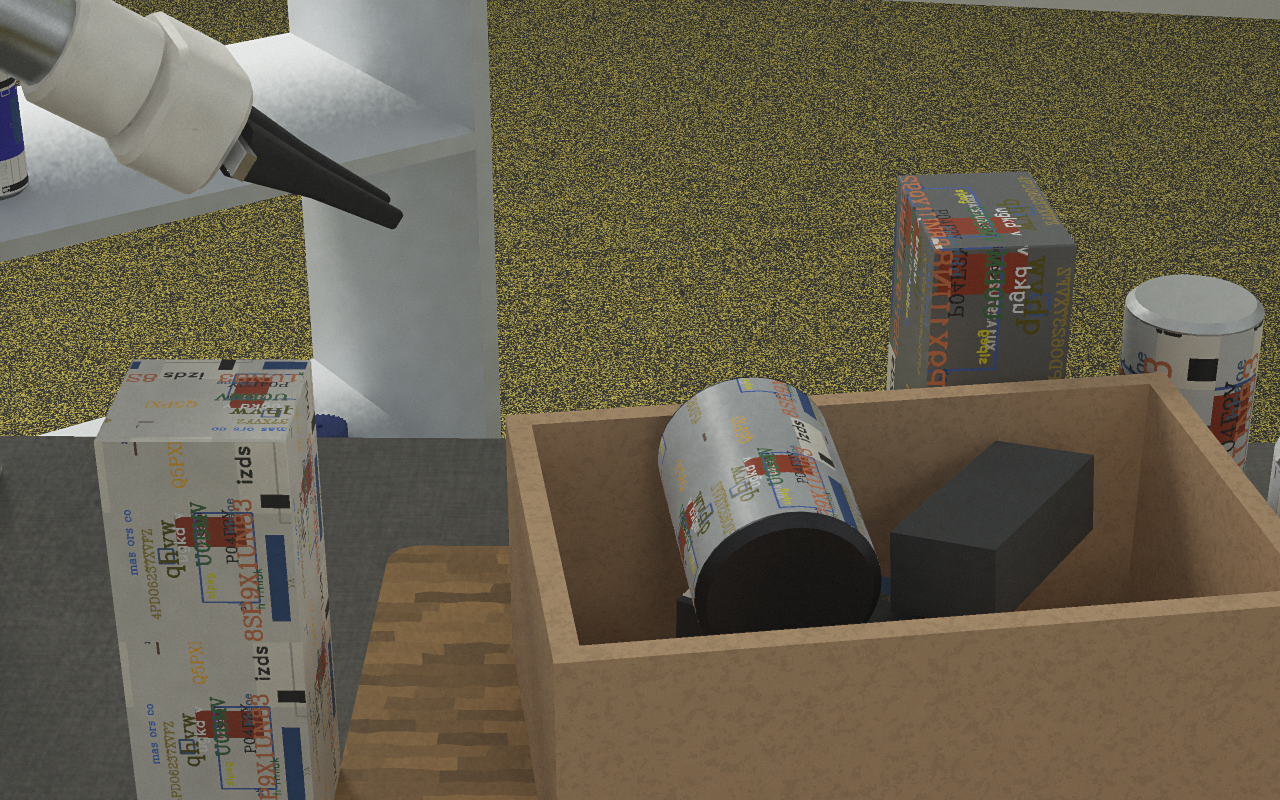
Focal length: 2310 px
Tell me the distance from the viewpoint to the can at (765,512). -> It's about 88.1 cm away.
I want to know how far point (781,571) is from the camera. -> Its depth is about 88.7 cm.
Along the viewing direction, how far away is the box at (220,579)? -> Somewhere near 85.9 cm.
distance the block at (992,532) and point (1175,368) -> Estimated: 21.9 cm.
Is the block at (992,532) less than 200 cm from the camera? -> Yes.
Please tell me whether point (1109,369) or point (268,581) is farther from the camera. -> Point (1109,369), it's more distant.
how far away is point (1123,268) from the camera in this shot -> Around 320.0 cm.
